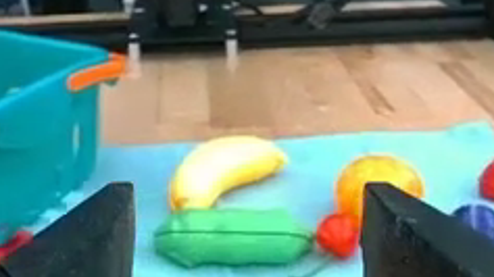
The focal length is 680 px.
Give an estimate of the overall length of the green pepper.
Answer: 88 mm
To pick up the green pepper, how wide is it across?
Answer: 31 mm
